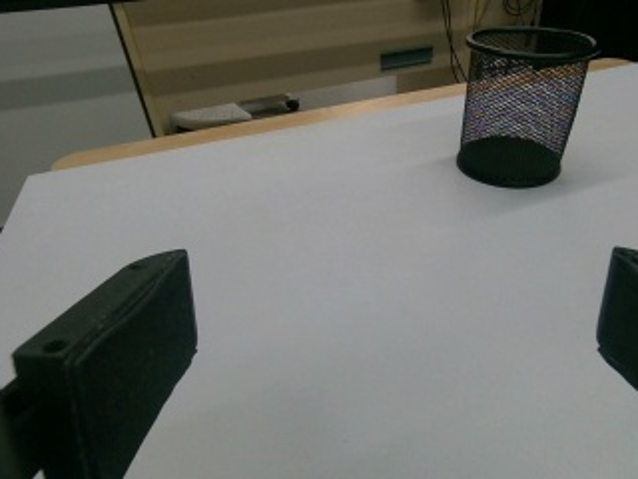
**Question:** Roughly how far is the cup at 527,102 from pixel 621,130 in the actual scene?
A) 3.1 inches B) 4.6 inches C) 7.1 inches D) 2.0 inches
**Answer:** C)

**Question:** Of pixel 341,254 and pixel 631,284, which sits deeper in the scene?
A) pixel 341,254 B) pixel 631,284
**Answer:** A)

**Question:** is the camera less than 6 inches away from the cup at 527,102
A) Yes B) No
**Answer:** B)

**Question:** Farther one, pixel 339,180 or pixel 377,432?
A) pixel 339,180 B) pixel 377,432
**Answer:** A)

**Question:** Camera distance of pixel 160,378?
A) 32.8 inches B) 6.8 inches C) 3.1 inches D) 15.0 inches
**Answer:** C)

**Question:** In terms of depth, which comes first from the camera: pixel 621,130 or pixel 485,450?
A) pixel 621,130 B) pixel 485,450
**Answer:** B)

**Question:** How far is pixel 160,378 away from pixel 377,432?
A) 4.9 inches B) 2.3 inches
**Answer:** A)

